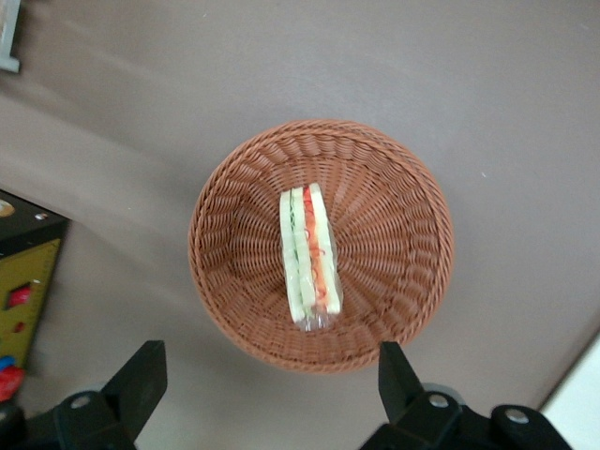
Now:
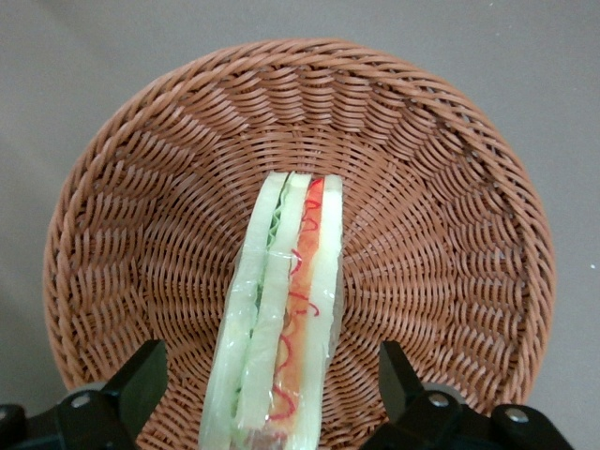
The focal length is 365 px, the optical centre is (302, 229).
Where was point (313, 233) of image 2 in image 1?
[312, 217]
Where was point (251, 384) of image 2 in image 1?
[304, 290]
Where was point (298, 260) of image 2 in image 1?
[308, 232]
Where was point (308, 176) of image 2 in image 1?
[302, 188]
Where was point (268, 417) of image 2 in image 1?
[315, 299]
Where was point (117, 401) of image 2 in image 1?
on the gripper
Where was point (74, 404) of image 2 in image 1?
on the gripper
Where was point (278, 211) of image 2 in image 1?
[292, 212]
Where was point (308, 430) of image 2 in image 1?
[334, 300]
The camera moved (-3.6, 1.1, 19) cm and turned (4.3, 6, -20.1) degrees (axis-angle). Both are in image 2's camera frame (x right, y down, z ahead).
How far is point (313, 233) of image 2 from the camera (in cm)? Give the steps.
In image 1: (312, 217)
Lens distortion: small
With the camera's turn undone = (312, 217) rotated by (-4.3, -6, 20.1) degrees = (273, 241)
Shift in x = 273 - 313 = -40 px
Pixels from centre = 273 - 302 = -29 px
Depth = (focal length * move right - pixels from centre * move ahead) / shift = (365 * (-3.6) - (-29) * 19) / (-40) = (-1314 - (-551)) / (-40) = -763 / (-40) = 19.1 cm
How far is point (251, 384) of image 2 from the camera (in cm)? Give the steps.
In image 1: (304, 290)
Lens distortion: small
With the camera's turn undone = (304, 290) rotated by (-4.3, -6, 20.1) degrees = (240, 309)
Shift in y = 309 - 384 = -75 px
Pixels from centre = 309 - 229 = 80 px
Depth = (focal length * move down - pixels from centre * move ahead) / shift = (365 * 1.1 - 80 * 19) / (-75) = (401.5 - 1520) / (-75) = -1118.5 / (-75) = 14.9 cm
